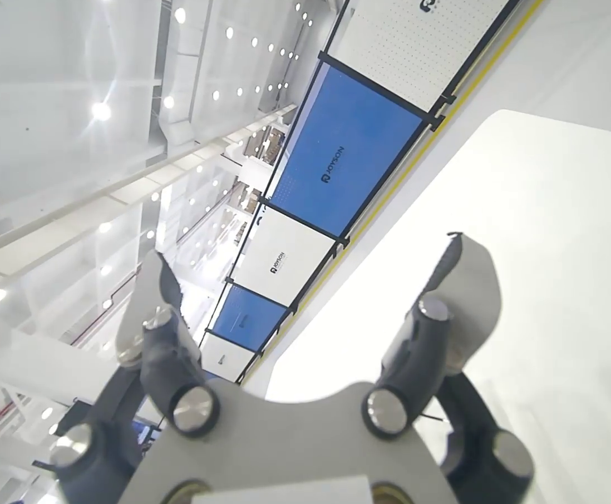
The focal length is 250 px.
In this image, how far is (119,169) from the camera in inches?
157.22

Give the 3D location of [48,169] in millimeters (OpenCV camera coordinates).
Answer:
(-3214, -1051, 3143)

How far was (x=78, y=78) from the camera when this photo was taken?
2933mm

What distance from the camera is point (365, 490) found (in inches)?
1.96

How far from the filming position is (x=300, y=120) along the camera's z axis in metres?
1.58

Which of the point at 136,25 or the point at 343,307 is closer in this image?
the point at 343,307

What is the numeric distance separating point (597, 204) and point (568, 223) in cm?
2.4

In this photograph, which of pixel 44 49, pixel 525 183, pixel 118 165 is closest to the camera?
pixel 525 183

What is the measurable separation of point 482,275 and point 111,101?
4.77 metres

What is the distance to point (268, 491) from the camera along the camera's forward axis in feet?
0.17

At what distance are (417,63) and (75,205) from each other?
443.0 cm

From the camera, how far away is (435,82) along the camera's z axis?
1.31 meters

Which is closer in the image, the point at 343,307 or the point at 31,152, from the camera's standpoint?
the point at 343,307

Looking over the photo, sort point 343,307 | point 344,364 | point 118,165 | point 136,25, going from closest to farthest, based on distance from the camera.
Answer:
point 344,364, point 343,307, point 136,25, point 118,165

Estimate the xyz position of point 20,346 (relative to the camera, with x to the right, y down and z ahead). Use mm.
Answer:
(-3399, 1116, 3171)

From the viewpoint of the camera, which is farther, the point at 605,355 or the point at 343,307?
the point at 343,307

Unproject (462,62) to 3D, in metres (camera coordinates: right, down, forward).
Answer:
(0.845, -1.018, 1.223)

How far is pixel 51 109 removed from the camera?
9.390 ft

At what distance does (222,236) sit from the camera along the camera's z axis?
5771 mm

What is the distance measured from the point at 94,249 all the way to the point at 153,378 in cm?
495.2

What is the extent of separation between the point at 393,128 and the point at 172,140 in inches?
176.65

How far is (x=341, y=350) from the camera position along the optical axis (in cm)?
52.4

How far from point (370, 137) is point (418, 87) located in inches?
14.80
